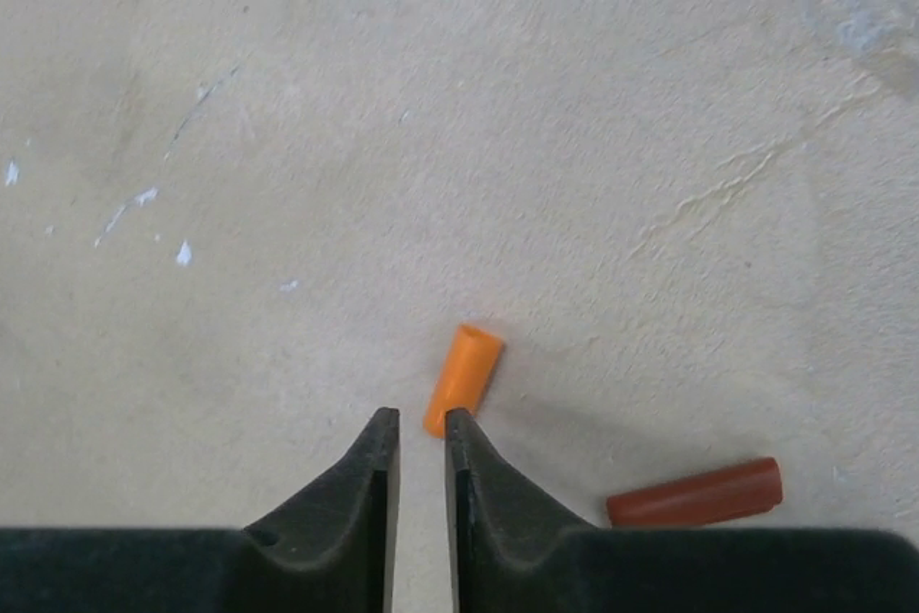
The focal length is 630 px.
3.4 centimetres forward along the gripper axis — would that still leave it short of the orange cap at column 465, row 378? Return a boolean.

False

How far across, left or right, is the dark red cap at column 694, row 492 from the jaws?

6.8 centimetres right

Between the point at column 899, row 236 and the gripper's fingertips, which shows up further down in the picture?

The gripper's fingertips

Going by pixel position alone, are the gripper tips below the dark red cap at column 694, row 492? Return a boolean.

False

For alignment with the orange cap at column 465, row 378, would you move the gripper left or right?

Right

